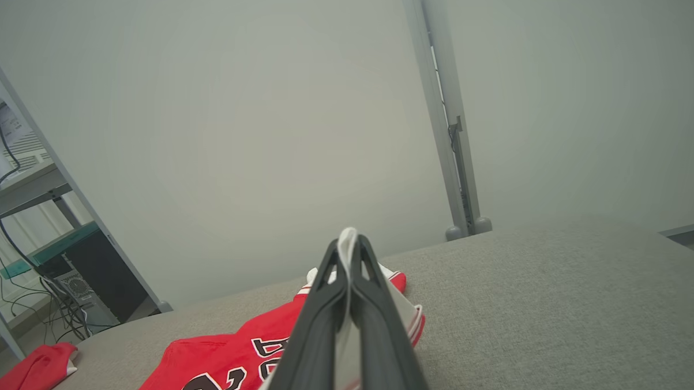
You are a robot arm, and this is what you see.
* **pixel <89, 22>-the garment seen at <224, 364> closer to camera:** The garment seen at <224, 364>
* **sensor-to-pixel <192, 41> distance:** 618 millimeters
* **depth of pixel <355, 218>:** 727 millimeters
